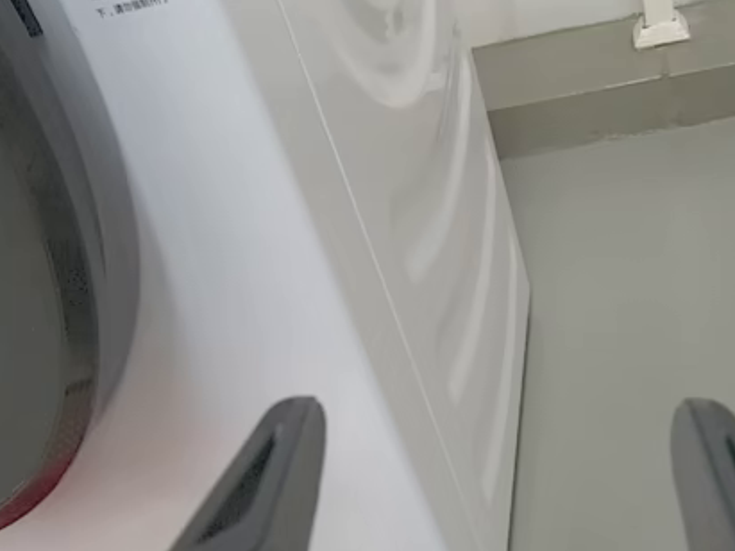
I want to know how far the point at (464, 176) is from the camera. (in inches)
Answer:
26.7
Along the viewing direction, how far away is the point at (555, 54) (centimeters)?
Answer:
123.1
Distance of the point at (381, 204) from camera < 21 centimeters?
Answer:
no
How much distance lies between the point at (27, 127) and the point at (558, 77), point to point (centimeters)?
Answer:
93.7
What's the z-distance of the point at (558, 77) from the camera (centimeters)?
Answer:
117.2
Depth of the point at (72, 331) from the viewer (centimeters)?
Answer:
40.0
